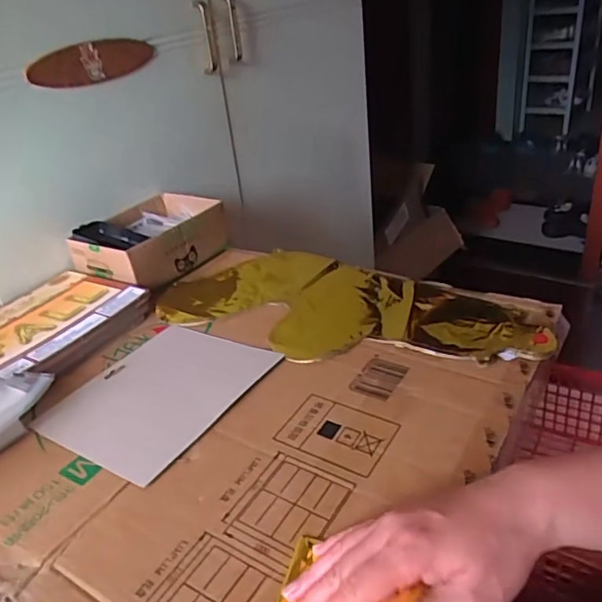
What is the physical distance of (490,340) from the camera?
1.886 ft

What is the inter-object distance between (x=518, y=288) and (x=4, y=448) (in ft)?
7.607

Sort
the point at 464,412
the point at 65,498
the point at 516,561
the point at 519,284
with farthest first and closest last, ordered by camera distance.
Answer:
the point at 519,284 > the point at 464,412 > the point at 65,498 > the point at 516,561

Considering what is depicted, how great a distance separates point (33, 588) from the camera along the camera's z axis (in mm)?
387

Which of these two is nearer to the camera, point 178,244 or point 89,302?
point 89,302

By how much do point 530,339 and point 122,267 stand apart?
0.493 m

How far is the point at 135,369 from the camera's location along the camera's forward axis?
60.5cm

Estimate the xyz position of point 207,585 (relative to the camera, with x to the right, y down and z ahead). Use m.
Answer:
(-0.062, 0.189, 0.378)

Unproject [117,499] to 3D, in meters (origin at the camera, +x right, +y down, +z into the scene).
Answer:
(-0.143, 0.155, 0.443)

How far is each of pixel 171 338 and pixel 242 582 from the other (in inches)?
12.76

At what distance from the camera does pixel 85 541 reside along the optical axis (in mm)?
414

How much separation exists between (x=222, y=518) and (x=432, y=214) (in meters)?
1.856

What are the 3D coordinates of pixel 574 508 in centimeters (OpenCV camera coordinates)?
(15.3, 11.6, 31.8)

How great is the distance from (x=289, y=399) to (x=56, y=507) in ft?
0.689

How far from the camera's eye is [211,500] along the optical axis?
43.8 centimetres

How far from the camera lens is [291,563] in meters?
0.387

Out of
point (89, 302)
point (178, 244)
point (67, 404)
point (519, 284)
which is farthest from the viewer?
point (519, 284)

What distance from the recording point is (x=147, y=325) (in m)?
0.688

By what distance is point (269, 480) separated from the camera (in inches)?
17.72

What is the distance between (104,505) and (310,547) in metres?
0.165

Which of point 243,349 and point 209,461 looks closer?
point 209,461

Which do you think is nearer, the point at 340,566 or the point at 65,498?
the point at 340,566

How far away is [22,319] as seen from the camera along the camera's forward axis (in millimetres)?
678
